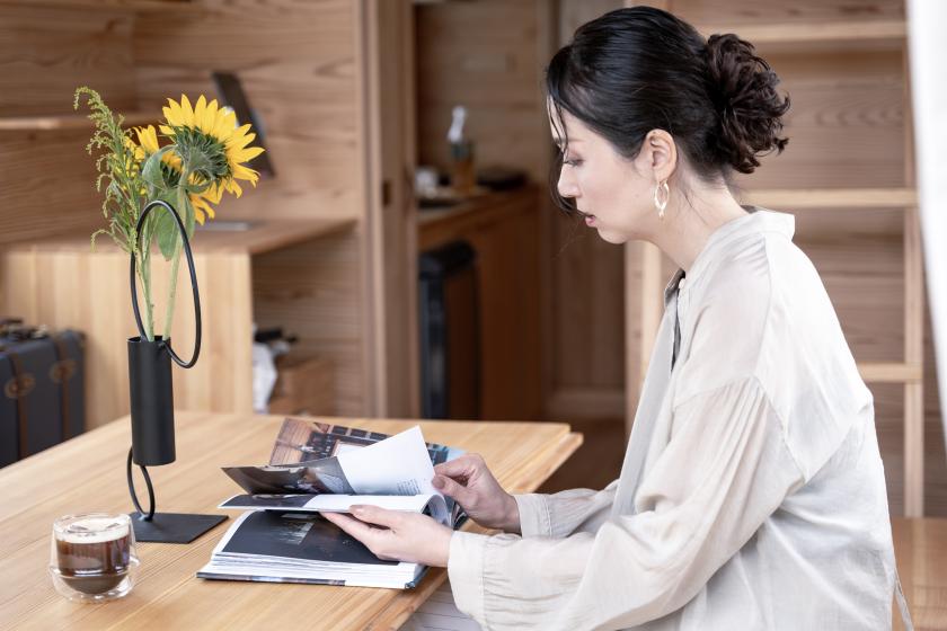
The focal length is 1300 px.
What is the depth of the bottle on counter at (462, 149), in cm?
495.3
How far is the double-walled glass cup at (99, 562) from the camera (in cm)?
131.8
